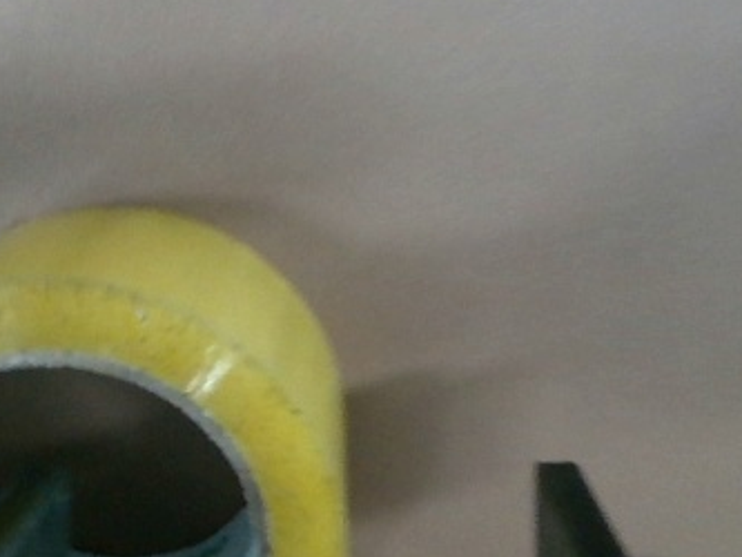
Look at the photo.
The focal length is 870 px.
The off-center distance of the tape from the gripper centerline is 26 mm left.
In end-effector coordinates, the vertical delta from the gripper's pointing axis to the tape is 40 mm up.
